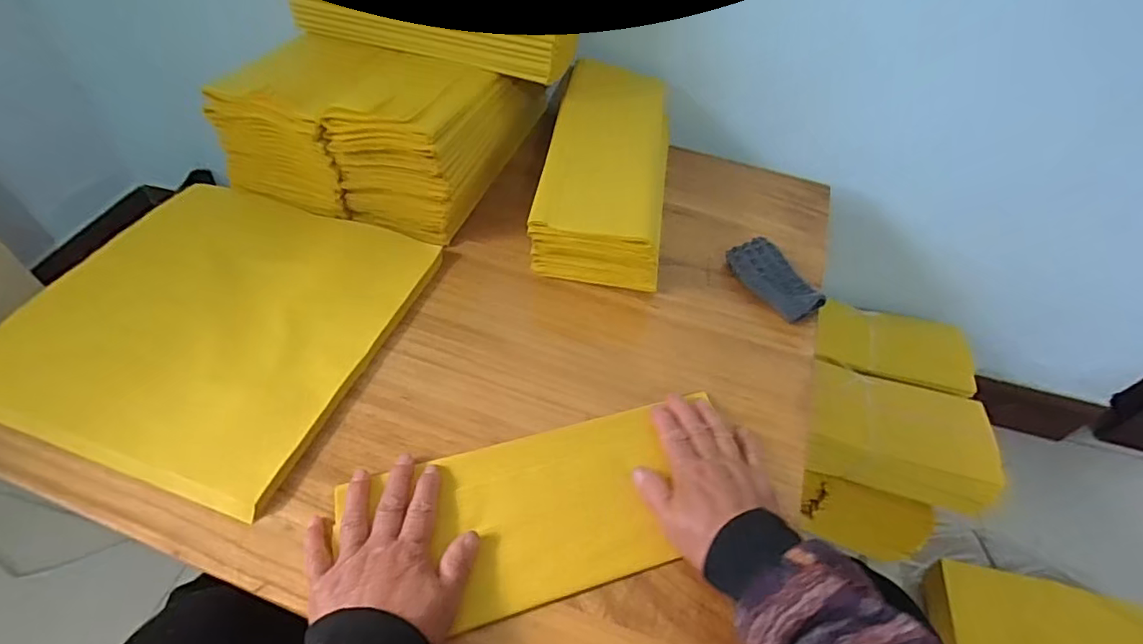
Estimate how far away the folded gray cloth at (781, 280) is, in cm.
58.8
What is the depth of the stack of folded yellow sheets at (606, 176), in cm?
65.3
